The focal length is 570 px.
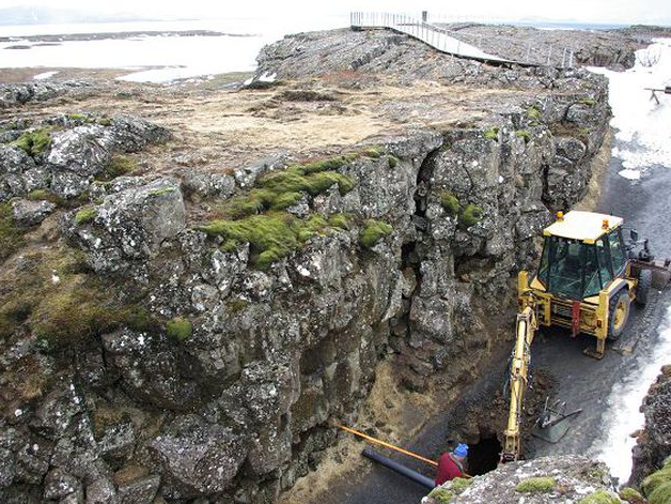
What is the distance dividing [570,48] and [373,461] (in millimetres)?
52990

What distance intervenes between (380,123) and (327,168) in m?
7.56

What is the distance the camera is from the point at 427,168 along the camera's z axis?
888 inches

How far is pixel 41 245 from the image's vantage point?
51.3 ft

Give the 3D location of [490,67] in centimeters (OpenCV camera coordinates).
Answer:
(1078, -1274, 3940)

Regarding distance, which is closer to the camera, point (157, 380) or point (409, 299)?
point (157, 380)

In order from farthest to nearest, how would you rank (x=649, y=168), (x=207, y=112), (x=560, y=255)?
1. (x=649, y=168)
2. (x=207, y=112)
3. (x=560, y=255)

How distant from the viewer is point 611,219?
69.1 ft

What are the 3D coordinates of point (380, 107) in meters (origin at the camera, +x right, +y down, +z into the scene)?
(2.40, -7.64, 30.07)

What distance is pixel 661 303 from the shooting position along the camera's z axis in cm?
2432

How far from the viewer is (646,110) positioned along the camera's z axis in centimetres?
4926

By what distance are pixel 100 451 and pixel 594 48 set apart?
227 feet

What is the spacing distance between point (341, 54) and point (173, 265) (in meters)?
41.6

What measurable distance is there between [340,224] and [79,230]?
7.60 meters

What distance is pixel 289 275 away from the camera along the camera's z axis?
53.1ft

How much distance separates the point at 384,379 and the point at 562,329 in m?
7.82

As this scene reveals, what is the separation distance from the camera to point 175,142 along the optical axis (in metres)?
21.9

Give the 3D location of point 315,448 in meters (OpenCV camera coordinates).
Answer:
(-0.63, 6.29, 18.13)

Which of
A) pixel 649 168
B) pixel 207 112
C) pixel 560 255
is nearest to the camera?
pixel 560 255

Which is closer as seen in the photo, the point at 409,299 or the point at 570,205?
the point at 409,299

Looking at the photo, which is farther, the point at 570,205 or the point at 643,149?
the point at 643,149

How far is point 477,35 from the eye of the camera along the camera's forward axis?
67.2 m

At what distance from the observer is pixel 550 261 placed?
20663 mm
